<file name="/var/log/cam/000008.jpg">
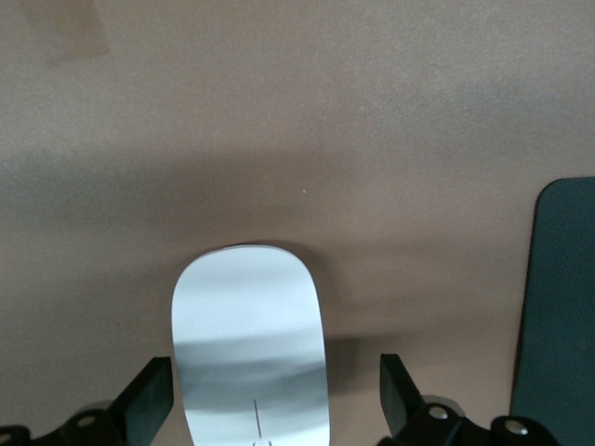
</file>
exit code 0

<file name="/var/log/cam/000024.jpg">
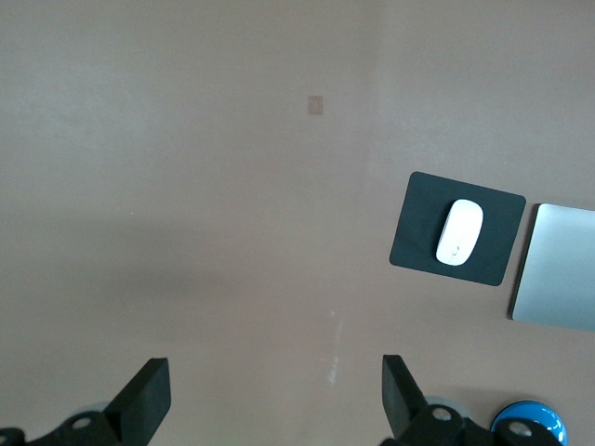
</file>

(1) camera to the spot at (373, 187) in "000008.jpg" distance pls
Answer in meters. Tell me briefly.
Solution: 0.145 meters.
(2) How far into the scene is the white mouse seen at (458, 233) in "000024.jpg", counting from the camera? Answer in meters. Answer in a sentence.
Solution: I'd estimate 0.593 meters.
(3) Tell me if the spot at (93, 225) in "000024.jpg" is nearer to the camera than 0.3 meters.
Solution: no
